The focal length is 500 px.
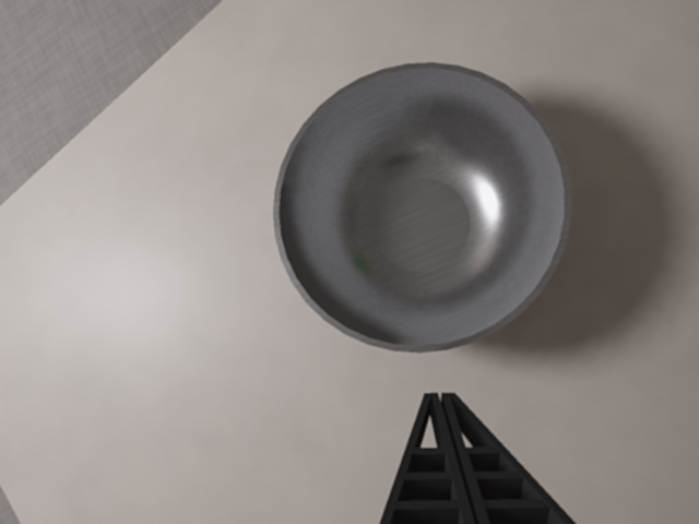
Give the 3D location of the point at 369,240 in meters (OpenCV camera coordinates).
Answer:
(0.011, -0.012, 0.277)

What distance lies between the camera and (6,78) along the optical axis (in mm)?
353

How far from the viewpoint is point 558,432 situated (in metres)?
0.249

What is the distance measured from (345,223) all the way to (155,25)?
19.3cm

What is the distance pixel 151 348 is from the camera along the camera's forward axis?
0.301 meters

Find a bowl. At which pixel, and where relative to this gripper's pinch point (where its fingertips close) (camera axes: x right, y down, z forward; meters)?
[422,207], offset (0.018, -0.063, 0.155)

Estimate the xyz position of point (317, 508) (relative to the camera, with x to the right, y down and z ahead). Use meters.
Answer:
(-0.017, 0.131, 0.269)

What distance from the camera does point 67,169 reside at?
1.083ft

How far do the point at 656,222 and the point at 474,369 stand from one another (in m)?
0.117

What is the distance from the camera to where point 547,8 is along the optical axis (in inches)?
10.95

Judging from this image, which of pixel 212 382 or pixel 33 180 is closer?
pixel 212 382

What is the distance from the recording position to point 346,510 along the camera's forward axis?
0.266m

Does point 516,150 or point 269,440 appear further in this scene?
point 269,440

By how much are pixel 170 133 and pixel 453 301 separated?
0.203 meters

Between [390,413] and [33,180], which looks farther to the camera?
[33,180]

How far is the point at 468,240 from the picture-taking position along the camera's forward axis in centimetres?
26.7

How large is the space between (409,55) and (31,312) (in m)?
0.283

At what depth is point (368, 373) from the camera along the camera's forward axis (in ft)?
0.894
